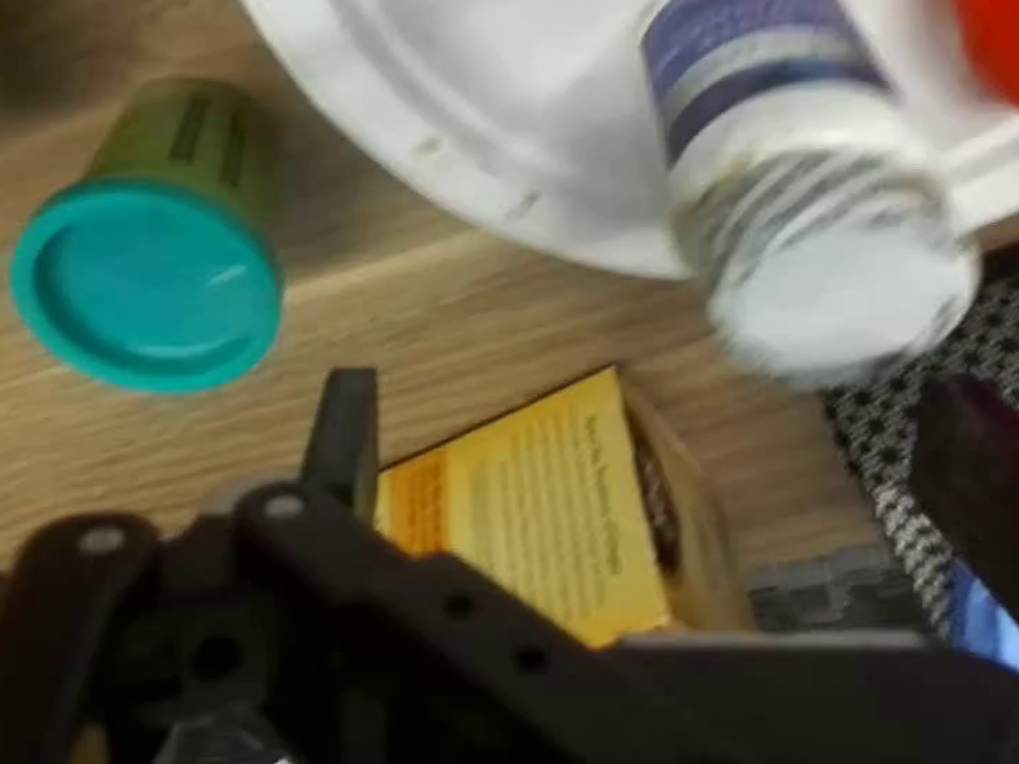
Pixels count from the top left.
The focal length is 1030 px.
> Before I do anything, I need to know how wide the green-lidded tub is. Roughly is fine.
5 centimetres.
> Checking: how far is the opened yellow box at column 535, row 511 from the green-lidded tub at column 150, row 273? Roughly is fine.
12 centimetres.
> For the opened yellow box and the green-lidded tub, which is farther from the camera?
The opened yellow box.
